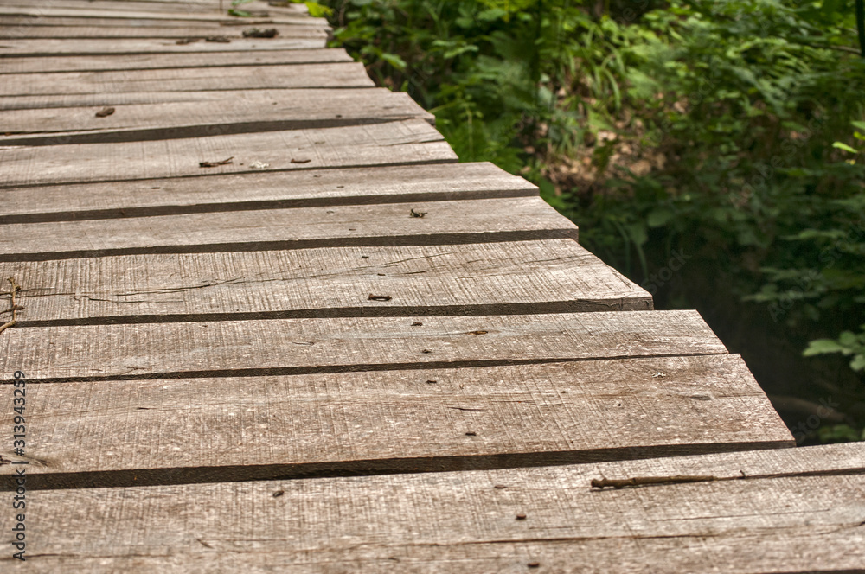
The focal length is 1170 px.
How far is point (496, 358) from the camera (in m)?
0.995
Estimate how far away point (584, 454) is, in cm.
87.8
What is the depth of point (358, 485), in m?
0.844
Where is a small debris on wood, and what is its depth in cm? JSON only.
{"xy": [649, 481], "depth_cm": 84.2}
